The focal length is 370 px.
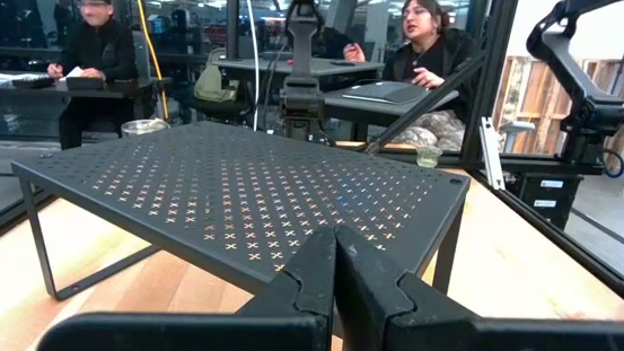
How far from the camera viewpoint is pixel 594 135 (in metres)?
0.79

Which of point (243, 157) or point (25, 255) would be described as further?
point (25, 255)

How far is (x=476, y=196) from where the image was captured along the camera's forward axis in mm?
695

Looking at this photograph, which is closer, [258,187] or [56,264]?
[258,187]

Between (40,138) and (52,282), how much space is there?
4.02m

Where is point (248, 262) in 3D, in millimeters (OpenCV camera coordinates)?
(-31, 42, 174)

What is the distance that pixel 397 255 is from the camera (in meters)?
0.18

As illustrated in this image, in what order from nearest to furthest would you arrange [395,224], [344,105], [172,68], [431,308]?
1. [431,308]
2. [395,224]
3. [344,105]
4. [172,68]

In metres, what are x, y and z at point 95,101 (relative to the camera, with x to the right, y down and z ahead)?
(-1.511, -0.519, 2.471)

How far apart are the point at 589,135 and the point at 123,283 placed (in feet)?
2.98

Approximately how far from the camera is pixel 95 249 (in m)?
0.42

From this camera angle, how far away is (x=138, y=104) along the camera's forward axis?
2600 mm

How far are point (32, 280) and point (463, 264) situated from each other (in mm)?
493

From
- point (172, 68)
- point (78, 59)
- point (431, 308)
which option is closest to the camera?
point (431, 308)

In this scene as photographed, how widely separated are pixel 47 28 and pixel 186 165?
12.688ft

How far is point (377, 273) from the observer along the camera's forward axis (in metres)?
0.07

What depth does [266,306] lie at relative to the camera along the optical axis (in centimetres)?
6.0

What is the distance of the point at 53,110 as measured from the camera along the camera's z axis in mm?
3389

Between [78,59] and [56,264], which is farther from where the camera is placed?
[78,59]

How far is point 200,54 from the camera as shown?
11.118 ft

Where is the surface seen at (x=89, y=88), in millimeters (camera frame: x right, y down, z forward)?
(-1490, -582, 2371)

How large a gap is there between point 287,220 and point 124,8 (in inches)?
139.15

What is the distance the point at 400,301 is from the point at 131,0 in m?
3.69
